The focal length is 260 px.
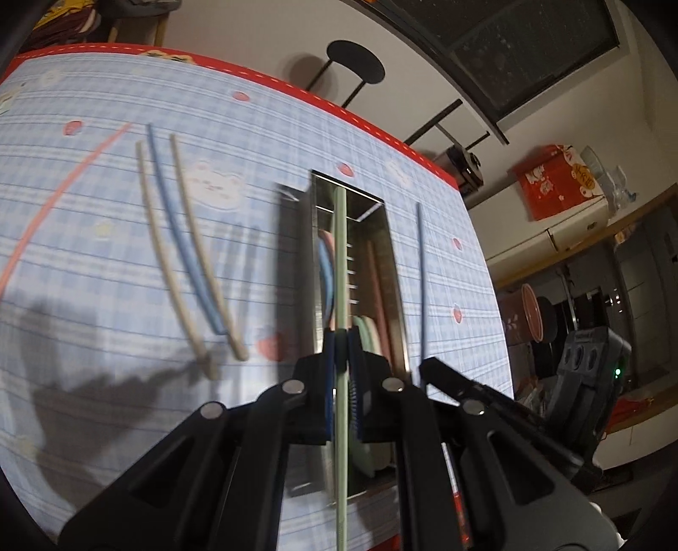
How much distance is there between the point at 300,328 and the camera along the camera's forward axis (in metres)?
0.213

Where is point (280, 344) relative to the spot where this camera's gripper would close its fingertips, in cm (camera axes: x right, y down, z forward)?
(-4.7, 2.3, 6.8)

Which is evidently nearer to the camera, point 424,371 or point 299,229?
point 424,371

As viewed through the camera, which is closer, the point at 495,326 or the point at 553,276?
the point at 495,326

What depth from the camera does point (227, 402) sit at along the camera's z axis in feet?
0.514

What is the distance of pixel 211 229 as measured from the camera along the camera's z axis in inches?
7.80

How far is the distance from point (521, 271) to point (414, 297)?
6.456 ft

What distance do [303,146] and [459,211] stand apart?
0.405 m

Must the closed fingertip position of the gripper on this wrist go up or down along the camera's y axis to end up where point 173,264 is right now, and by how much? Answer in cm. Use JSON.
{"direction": "up", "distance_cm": 4.1}

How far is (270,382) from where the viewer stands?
182mm

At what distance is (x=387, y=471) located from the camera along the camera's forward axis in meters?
0.174

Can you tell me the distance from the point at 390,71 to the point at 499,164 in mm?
1124

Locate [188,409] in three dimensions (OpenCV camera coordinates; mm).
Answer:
(-102, 93, 138)

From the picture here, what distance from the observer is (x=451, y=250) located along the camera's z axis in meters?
0.441

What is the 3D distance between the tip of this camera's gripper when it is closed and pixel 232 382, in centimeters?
9.5

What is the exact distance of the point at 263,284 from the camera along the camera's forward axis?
210 millimetres

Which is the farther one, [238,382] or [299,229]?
[299,229]

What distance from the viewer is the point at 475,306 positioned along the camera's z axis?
0.426 m

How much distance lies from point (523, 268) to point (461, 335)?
1.855 metres

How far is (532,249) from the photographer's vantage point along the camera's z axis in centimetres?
142.6

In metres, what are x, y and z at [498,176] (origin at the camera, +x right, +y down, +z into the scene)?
(1.226, -0.744, 1.646)

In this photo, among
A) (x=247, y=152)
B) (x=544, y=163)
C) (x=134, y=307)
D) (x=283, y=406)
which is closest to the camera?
(x=283, y=406)

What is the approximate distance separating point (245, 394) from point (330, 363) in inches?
4.55

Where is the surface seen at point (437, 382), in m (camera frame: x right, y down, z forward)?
(0.073, 0.081, 0.171)

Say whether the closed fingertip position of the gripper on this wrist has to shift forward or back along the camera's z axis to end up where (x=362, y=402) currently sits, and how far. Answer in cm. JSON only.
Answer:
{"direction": "back", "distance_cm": 6.0}

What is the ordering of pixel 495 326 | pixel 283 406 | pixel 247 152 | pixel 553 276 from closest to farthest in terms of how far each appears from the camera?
pixel 283 406, pixel 247 152, pixel 495 326, pixel 553 276

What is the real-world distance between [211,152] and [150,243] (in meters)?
0.117
